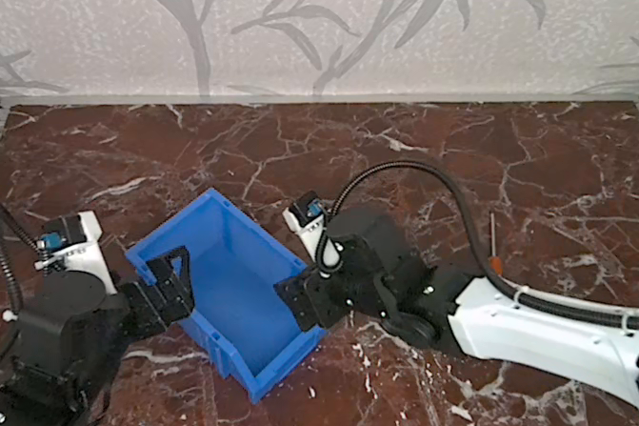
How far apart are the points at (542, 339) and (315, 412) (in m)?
0.410
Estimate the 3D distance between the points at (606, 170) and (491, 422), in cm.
48.6
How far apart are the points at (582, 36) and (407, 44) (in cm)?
29.7
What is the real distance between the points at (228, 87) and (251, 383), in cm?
58.3
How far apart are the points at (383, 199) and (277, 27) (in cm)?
33.4
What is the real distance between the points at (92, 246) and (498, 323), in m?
0.383
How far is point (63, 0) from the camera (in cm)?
111.8
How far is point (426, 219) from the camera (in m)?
1.081
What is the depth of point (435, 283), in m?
0.663
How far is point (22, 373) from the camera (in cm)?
57.3
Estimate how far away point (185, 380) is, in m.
0.915
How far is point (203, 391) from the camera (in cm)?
90.4
